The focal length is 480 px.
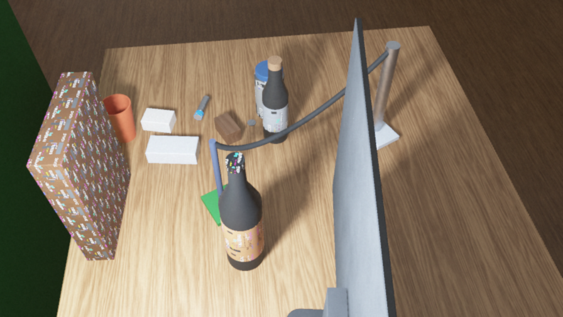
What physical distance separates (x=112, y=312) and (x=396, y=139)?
73.3cm

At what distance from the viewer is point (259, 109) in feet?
3.927

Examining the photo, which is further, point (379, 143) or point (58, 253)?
point (58, 253)

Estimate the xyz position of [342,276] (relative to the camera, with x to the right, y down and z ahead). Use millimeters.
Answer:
(88, 172, 703)

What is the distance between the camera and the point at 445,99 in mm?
1269

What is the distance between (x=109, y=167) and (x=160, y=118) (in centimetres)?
25.1

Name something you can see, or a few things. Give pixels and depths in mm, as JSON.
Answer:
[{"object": "cup", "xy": [121, 119], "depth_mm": 1102}, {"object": "block", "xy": [173, 150], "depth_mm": 1107}, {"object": "battery", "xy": [202, 107], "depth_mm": 1219}]

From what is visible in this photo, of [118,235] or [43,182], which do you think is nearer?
[43,182]

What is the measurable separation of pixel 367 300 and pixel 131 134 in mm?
844

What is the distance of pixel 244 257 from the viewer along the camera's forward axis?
911 millimetres

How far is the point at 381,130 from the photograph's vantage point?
3.860ft

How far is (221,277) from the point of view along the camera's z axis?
3.102ft

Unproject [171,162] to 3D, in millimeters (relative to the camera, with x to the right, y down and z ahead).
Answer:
(-256, 10, 1125)

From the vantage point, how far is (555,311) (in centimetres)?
90.3

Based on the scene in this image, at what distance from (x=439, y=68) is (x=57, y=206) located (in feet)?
3.383

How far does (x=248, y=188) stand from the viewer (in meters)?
0.797

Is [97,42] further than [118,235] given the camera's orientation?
Yes

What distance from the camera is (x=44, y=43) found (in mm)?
2632
